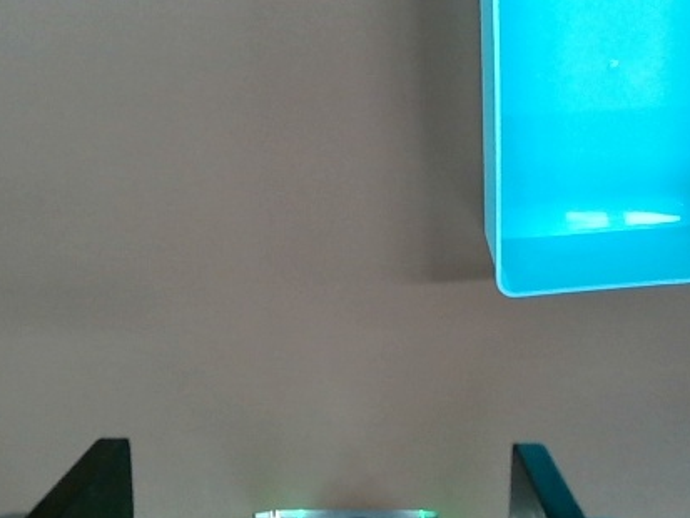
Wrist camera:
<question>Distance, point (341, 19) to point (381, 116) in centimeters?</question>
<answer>8.7</answer>
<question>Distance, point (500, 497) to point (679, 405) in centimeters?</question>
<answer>20.7</answer>
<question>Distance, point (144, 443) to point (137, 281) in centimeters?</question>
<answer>17.9</answer>
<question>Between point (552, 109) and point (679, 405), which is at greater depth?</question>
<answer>point (679, 405)</answer>
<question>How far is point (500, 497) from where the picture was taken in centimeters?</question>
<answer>69.2</answer>
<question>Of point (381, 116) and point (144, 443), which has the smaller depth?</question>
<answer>point (381, 116)</answer>
